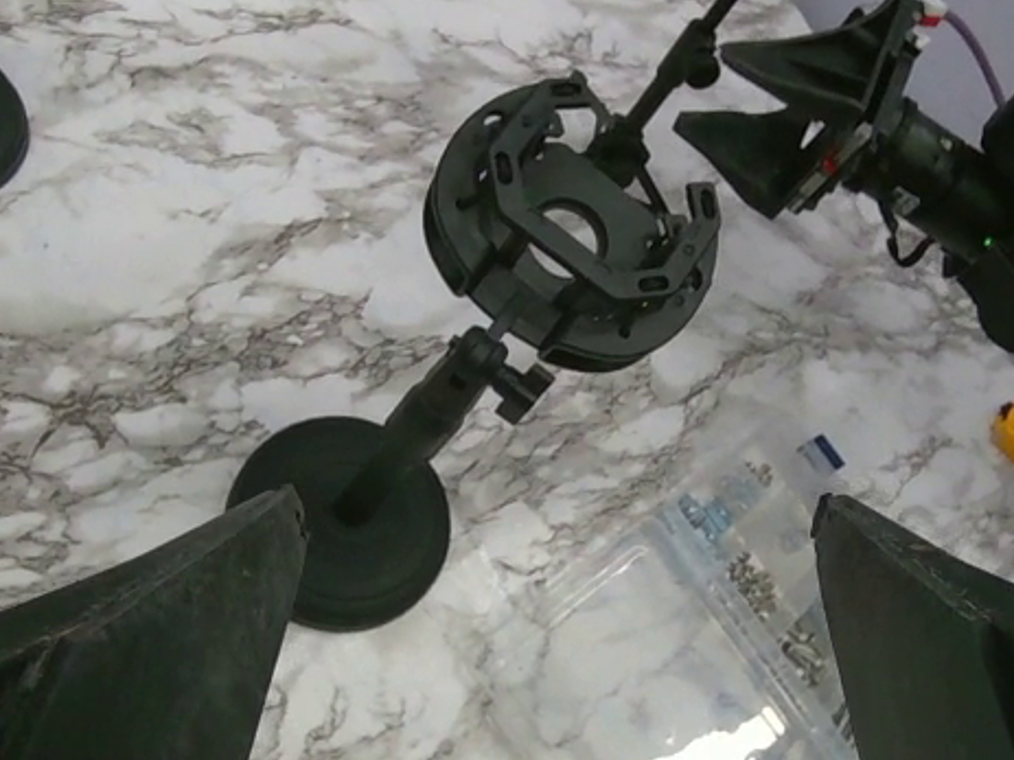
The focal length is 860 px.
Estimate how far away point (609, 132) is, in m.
0.564
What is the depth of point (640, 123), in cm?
55.4
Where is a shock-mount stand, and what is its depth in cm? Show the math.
Location: (594, 309)
Edge pixels: (454, 134), (666, 340)
Size in pixels = √((666 − 454)² + (340 − 134)²) = 296 px
True size ≈ 10.2 cm
Distance from the camera = focal length × true size / size in pixels = 860 × 10.2 / 296 = 29.6 cm
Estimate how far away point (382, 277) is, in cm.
50.9
